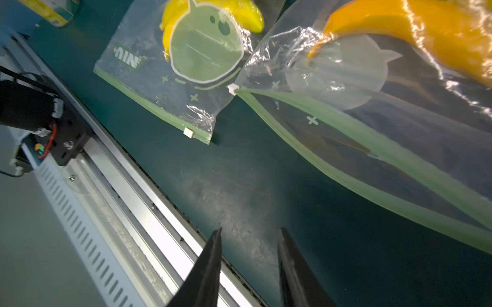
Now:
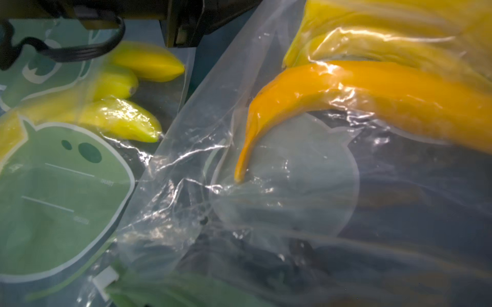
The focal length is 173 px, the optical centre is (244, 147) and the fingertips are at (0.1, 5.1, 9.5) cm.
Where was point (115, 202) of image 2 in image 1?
[233, 60]
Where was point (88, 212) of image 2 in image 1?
[219, 61]
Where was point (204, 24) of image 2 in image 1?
out of view
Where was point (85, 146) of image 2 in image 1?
[222, 23]
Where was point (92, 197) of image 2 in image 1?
[221, 54]
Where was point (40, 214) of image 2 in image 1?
[195, 56]
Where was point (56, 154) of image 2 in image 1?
[205, 24]
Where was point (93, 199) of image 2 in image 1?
[221, 56]
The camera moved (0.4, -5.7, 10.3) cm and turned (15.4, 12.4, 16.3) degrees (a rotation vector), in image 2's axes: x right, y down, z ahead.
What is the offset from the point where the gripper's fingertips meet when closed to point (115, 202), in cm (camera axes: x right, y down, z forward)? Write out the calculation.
In image 1: (233, 60)
Lens distortion: small, but non-square pixels can throw off triangulation
Depth by eye ≈ 13.1 cm
Right of the camera ≈ -9.8 cm
Down from the camera ≈ 3.9 cm
Offset = (right, down, depth) - fingertips = (-9.8, 3.9, 13.1) - (0.1, 5.1, 9.5) = (-9.9, -1.2, 3.6) cm
Would closing now pinch that exact spot? no
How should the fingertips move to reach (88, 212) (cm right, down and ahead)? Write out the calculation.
In image 1: (219, 61)
Lens distortion: small, but non-square pixels can throw off triangulation
Depth by eye ≈ 12.9 cm
Right of the camera ≈ -11.7 cm
Down from the camera ≈ 4.5 cm
Offset = (right, down, depth) - fingertips = (-11.7, 4.5, 12.9) - (0.1, 5.1, 9.5) = (-11.8, -0.6, 3.4) cm
Would closing now pinch that exact spot? no
